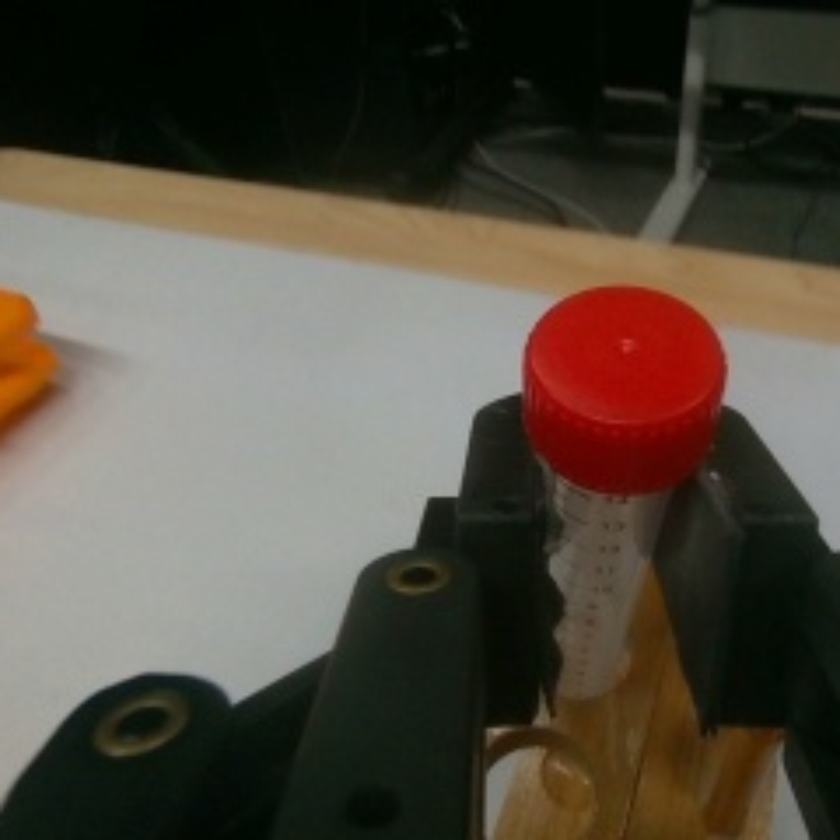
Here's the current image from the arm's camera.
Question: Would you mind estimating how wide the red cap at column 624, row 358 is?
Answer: ~2.0 cm.

